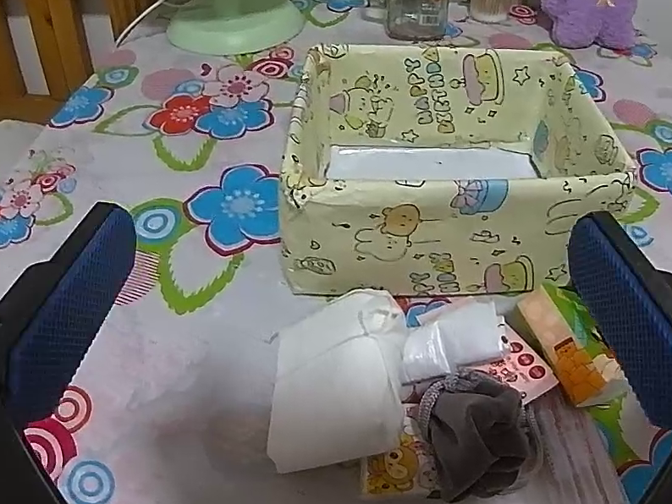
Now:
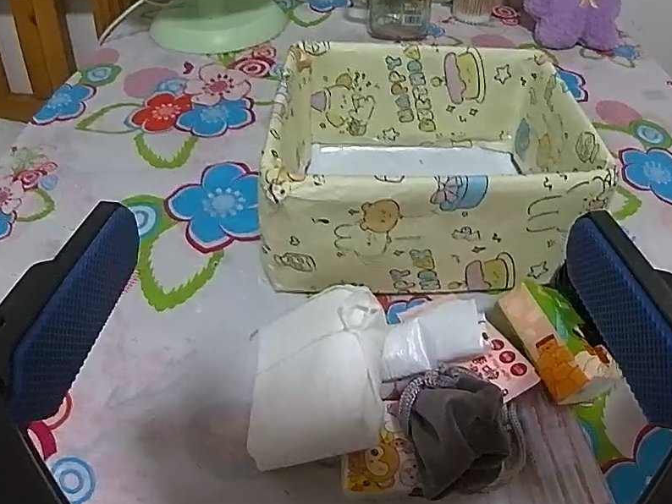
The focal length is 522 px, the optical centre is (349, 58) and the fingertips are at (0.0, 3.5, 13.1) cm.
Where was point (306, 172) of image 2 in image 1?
[326, 176]
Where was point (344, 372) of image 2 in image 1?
[364, 376]
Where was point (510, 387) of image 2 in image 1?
[528, 390]
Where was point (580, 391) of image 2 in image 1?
[597, 394]
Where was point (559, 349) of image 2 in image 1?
[577, 352]
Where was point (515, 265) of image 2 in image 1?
[533, 267]
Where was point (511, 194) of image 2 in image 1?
[531, 198]
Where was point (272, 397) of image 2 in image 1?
[291, 400]
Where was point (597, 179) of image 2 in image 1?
[616, 182]
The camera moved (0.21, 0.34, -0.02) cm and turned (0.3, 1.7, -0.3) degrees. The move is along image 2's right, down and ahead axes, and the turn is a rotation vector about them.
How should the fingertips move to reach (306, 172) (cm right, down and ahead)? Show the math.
Same point in image 1: (326, 176)
Lens distortion: small
Corrected for the turn = (326, 176) rotated by (-0.3, -1.7, 0.3) degrees = (310, 179)
Shift in y = 179 - 172 = 7 px, too small to triangulate
Depth ~ 39.1 cm
Right of the camera ~ -3.3 cm
Down from the camera ~ 8.7 cm
From the fingertips = (right, down, depth) - fingertips = (-3.3, 8.7, 39.1) - (0.0, 3.5, 13.1) = (-3.3, 5.2, 26.0) cm
Between the fingers? no
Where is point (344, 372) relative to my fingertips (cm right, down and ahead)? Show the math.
Same point in image 1: (364, 376)
Lens distortion: too large to triangulate
Depth ~ 19.4 cm
Right of the camera ~ -0.2 cm
Down from the camera ~ 13.4 cm
From the fingertips = (right, down, depth) - fingertips = (-0.2, 13.4, 19.4) - (0.0, 3.5, 13.1) = (-0.2, 9.9, 6.3) cm
Between the fingers? no
